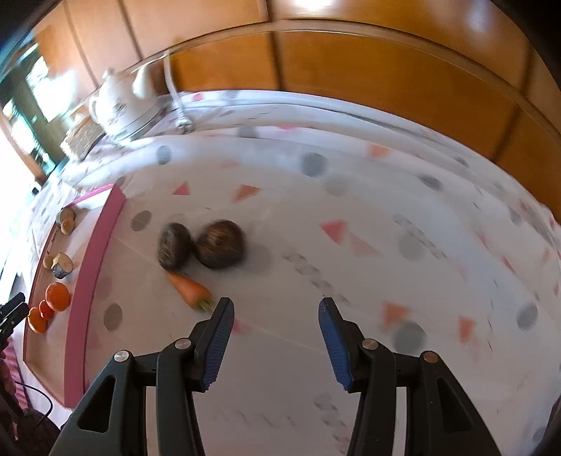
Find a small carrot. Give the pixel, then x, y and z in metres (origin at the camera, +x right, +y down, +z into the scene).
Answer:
(189, 289), at (-0.068, 0.036, 0.160)

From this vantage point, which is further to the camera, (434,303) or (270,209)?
(270,209)

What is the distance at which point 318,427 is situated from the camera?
11.5cm

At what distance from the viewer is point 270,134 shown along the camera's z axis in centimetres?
23.7

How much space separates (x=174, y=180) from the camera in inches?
9.96

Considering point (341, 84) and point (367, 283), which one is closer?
point (367, 283)

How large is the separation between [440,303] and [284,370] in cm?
14.6

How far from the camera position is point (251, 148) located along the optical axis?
0.808 ft

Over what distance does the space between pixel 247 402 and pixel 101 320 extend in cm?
17.6

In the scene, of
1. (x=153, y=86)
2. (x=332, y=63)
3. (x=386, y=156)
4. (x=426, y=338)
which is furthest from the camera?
(x=153, y=86)

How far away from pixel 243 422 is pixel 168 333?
0.098 m

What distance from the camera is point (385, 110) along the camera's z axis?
25.0cm

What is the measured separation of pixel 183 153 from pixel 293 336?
270 millimetres

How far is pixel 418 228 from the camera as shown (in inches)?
7.21

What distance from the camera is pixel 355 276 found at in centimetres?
17.1

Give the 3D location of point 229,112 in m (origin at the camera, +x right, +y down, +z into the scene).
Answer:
(-0.081, -0.236, 0.327)

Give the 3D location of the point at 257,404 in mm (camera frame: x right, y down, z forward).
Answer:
(-13, 119, 129)

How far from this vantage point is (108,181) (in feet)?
0.973
